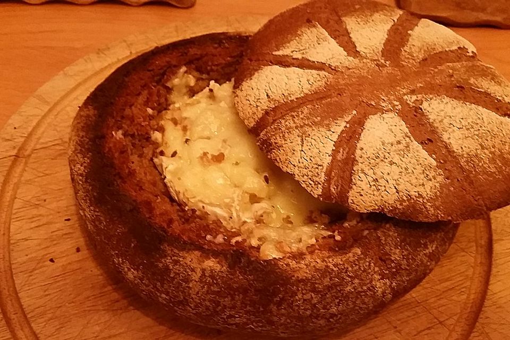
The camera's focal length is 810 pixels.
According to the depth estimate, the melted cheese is 17.5 inches from the camera.
